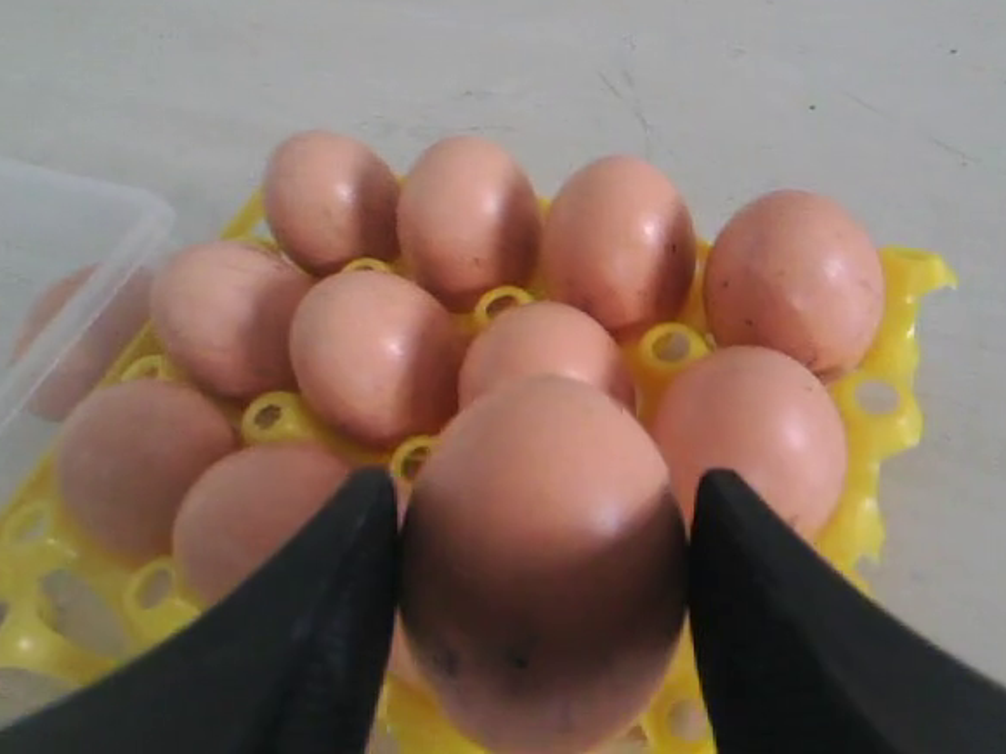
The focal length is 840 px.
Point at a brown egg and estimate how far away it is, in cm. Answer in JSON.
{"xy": [594, 616], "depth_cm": 7.9}
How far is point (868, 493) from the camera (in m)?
0.186
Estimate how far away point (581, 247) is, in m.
0.208
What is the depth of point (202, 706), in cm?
6.7
